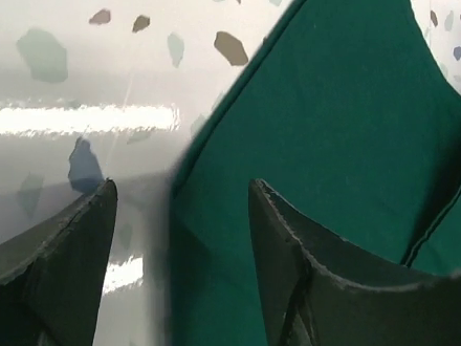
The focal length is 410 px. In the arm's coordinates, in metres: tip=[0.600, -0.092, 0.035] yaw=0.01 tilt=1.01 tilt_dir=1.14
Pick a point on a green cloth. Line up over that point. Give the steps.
Green cloth: at (343, 114)
Spot straight below the gripper: (156, 180)
Error right in the picture: about 0.119 m
Error up in the picture: about 0.029 m
Picture right, in the arm's axes = (cos(yaw), sin(yaw)) = (cos(0.01), sin(0.01)) = (1.000, 0.010)
Picture up, in the arm's axes = (-sin(yaw), cos(yaw)) = (-0.010, 1.000)
Move = error right * picture right + error up * picture up = 0.119 * (1.000, 0.010) + 0.029 * (-0.010, 1.000) = (0.119, 0.030) m
Goal = tip + move = (0.600, -0.092) + (0.119, 0.030) = (0.719, -0.062) m
Length of the move = sqrt(0.119^2 + 0.030^2) = 0.123 m
Lined up to begin with (within 0.02 m)? 0.123 >= 0.02, so no
